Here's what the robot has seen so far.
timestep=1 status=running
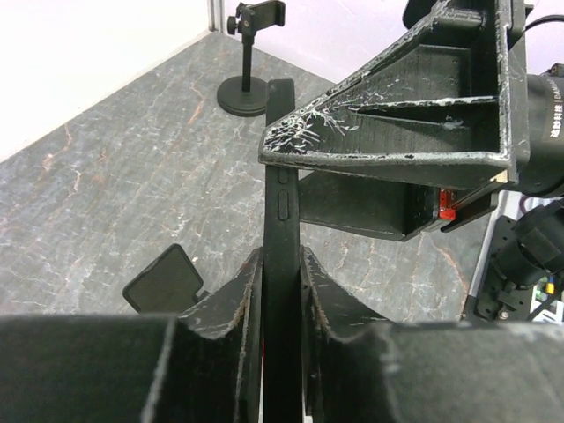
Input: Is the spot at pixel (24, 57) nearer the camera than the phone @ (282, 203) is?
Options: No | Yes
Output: No
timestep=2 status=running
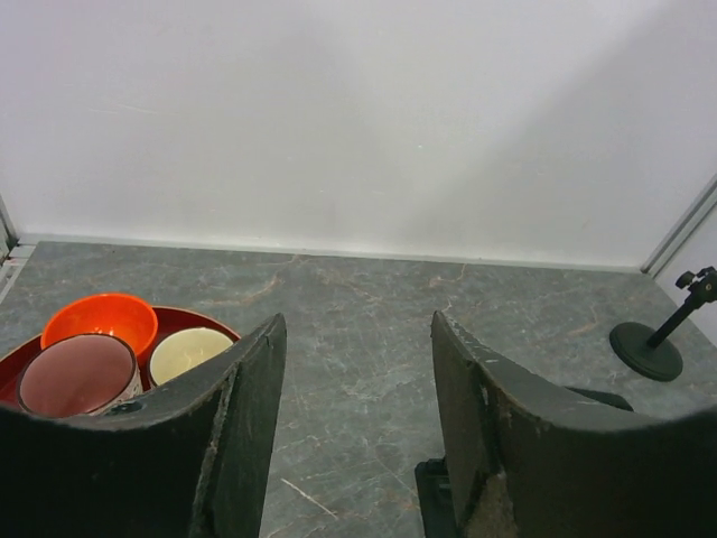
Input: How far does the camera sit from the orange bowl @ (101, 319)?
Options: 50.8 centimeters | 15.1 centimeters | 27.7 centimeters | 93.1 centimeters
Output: 50.8 centimeters
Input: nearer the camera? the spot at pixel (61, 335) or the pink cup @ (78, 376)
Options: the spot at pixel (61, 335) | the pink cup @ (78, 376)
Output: the pink cup @ (78, 376)
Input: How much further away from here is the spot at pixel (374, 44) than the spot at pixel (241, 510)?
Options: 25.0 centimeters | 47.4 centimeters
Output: 47.4 centimeters
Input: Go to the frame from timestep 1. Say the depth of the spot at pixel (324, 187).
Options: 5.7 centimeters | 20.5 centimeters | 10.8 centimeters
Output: 20.5 centimeters
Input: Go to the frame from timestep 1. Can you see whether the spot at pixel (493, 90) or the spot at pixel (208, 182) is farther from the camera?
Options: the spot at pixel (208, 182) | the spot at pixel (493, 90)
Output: the spot at pixel (208, 182)
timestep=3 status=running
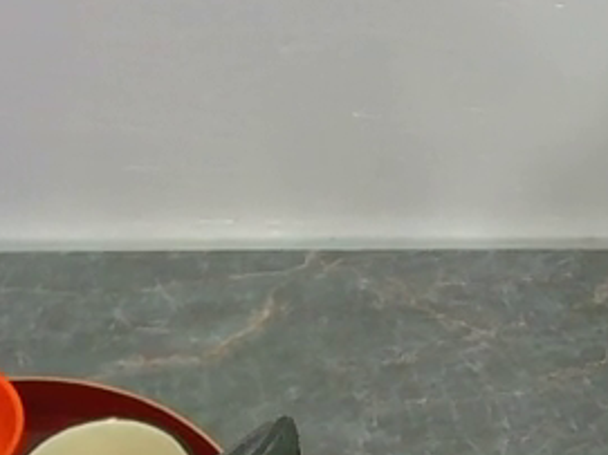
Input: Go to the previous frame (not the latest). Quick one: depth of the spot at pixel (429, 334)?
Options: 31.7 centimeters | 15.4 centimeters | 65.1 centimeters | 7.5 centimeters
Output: 65.1 centimeters
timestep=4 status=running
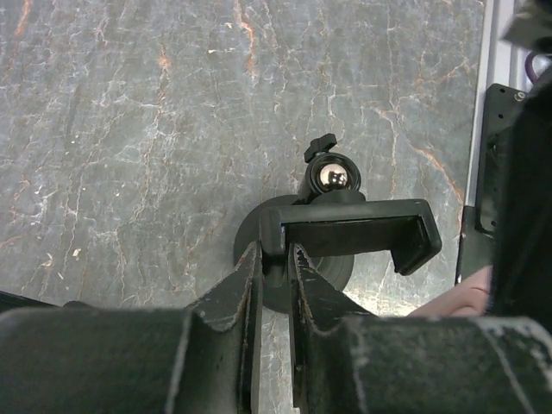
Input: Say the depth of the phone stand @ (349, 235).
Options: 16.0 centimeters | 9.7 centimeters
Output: 16.0 centimeters
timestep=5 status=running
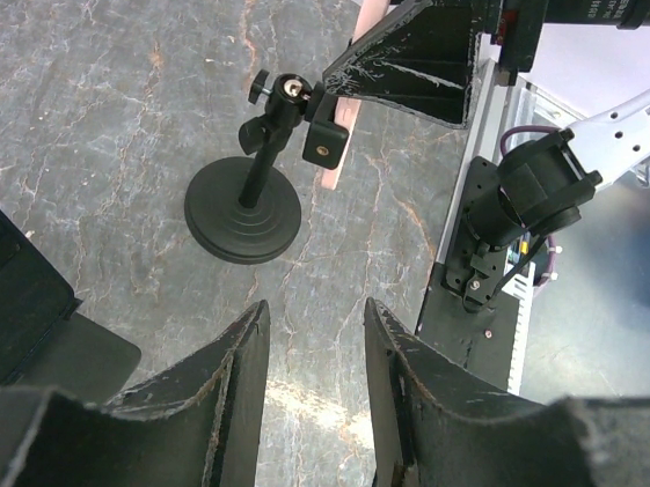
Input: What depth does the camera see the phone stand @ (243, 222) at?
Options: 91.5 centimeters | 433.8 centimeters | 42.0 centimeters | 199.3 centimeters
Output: 42.0 centimeters
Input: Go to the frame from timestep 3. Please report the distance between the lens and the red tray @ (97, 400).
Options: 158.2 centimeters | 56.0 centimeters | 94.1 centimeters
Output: 56.0 centimeters
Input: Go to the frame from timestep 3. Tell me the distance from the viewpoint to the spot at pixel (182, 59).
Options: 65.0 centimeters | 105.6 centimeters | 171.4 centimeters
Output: 65.0 centimeters
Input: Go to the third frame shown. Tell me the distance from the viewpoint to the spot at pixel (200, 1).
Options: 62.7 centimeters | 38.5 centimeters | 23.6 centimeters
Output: 62.7 centimeters
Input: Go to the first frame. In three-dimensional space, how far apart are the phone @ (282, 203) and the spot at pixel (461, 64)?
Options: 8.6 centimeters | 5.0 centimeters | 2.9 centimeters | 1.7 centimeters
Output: 8.6 centimeters
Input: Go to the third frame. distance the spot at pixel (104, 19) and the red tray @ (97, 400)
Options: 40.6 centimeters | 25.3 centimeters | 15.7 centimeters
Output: 25.3 centimeters
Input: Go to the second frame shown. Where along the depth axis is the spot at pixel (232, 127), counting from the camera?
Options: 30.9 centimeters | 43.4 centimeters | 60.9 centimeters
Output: 60.9 centimeters
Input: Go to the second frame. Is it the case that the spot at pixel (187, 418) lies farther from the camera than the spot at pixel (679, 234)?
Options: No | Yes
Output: No
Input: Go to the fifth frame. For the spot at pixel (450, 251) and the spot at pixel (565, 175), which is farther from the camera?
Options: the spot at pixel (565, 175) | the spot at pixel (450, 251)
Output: the spot at pixel (450, 251)
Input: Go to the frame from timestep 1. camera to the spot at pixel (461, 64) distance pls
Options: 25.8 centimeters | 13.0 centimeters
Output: 13.0 centimeters
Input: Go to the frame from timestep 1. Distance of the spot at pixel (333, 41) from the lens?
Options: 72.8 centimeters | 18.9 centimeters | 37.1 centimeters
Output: 72.8 centimeters
